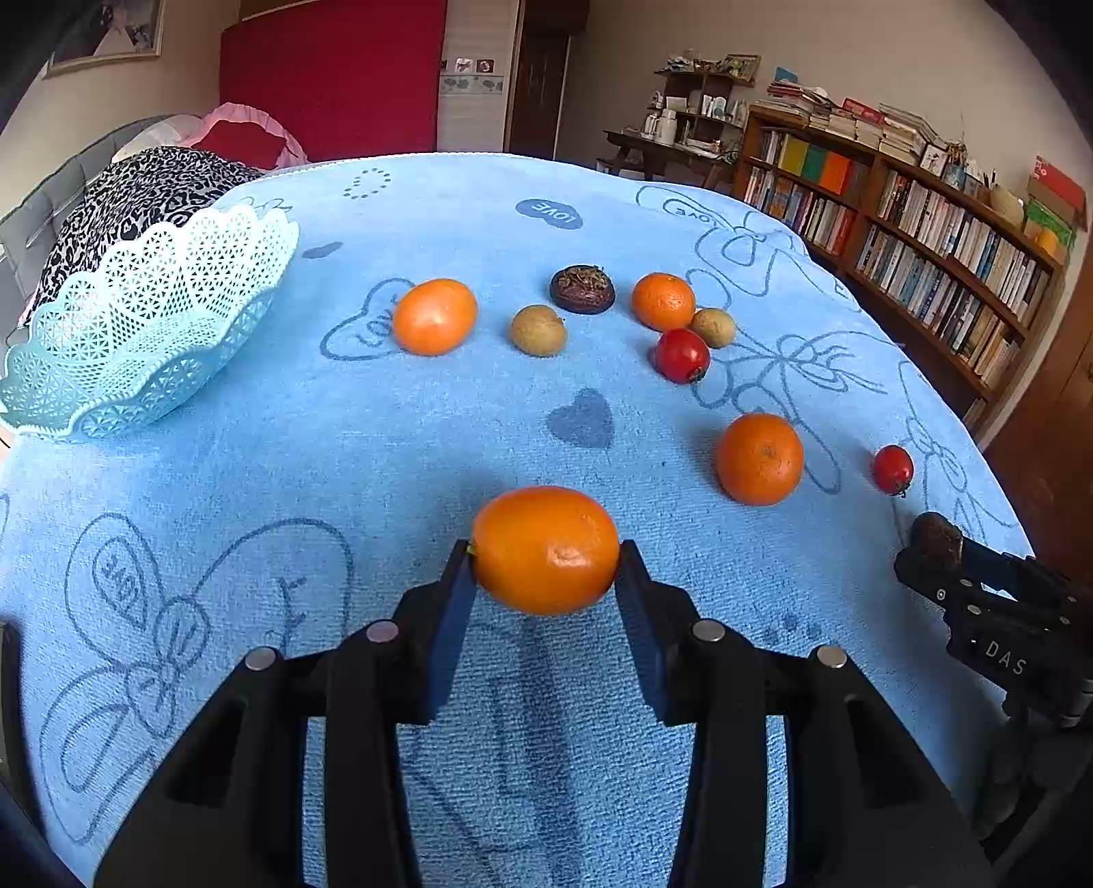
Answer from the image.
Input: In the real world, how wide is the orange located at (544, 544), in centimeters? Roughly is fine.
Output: 4 cm.
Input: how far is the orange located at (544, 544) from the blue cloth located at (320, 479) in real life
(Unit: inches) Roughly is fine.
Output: 4 in.
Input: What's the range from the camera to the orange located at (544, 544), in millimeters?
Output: 101 mm.
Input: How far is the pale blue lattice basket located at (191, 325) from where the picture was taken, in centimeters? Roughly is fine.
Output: 19 cm.
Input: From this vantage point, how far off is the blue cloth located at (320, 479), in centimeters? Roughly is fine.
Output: 14 cm.
